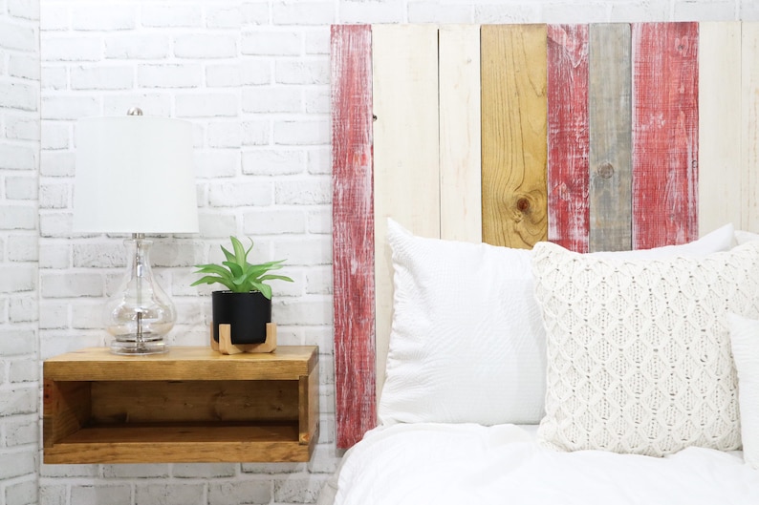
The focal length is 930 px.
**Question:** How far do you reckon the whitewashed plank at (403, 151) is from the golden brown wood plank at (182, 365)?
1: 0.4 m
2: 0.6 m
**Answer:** 2

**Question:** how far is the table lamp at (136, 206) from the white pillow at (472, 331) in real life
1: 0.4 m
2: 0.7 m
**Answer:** 2

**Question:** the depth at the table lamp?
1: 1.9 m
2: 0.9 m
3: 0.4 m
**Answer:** 1

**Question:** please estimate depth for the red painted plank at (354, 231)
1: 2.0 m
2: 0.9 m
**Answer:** 1

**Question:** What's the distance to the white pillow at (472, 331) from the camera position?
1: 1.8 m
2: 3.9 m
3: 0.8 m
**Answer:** 1

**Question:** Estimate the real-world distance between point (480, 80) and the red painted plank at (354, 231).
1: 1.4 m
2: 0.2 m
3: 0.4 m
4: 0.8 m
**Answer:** 3

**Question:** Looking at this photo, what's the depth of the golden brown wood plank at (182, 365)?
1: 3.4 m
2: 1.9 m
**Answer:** 2

